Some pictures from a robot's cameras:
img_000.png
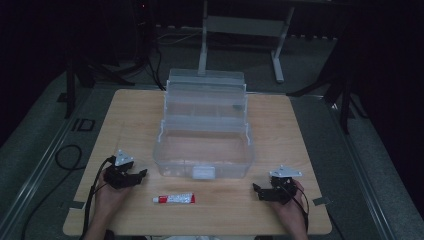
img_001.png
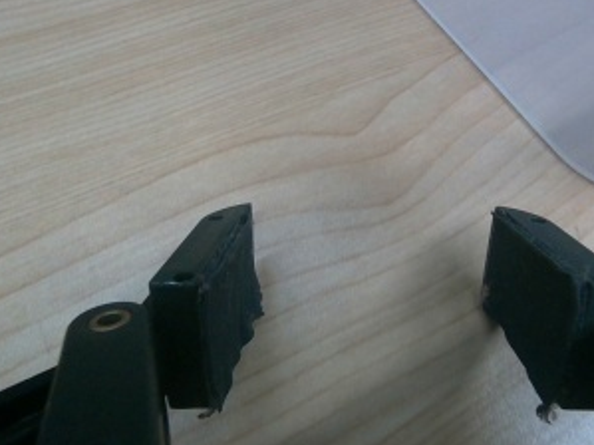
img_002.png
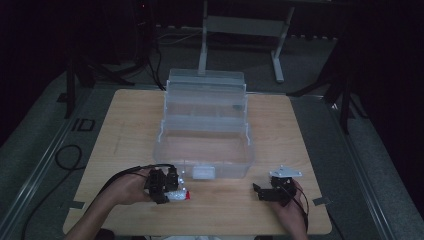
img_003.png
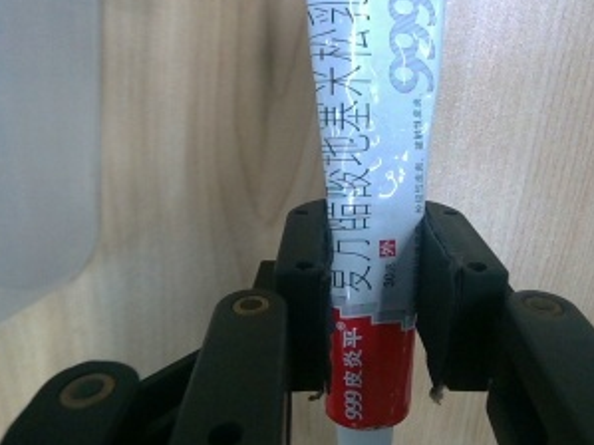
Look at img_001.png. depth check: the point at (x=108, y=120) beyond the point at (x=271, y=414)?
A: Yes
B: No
A
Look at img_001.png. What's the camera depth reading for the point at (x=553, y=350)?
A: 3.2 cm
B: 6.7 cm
B
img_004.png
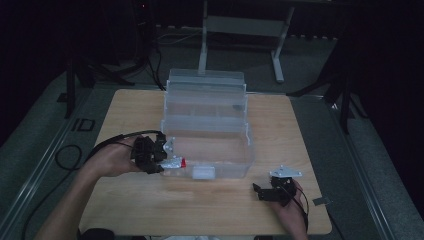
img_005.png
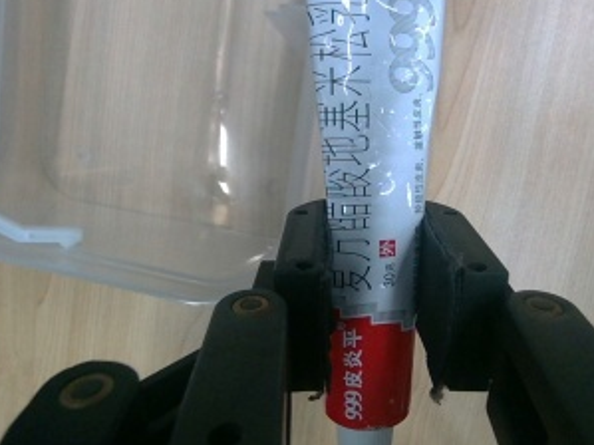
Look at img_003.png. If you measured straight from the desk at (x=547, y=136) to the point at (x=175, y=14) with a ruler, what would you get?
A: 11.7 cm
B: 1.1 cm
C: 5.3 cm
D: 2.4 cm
A
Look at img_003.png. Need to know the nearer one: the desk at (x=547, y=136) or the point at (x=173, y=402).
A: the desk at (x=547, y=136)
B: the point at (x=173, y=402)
B
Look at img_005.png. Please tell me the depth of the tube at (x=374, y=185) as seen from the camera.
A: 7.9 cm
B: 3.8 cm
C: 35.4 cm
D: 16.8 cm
A
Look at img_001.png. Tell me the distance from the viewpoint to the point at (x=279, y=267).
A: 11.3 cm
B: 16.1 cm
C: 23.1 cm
A
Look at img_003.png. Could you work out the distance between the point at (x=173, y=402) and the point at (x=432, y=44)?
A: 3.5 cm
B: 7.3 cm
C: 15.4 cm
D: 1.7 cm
B
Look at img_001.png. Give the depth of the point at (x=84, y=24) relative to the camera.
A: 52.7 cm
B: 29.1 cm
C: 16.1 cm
C
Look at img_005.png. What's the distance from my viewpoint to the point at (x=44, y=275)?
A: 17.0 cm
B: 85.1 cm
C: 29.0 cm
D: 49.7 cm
C
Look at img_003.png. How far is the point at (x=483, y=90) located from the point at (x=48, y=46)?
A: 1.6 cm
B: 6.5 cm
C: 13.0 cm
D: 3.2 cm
C
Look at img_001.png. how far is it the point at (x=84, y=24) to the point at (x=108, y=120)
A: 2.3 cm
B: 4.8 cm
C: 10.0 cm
B
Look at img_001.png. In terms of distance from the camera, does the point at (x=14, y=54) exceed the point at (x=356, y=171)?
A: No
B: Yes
B
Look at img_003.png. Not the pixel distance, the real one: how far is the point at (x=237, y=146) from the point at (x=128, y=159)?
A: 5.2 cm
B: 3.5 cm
B
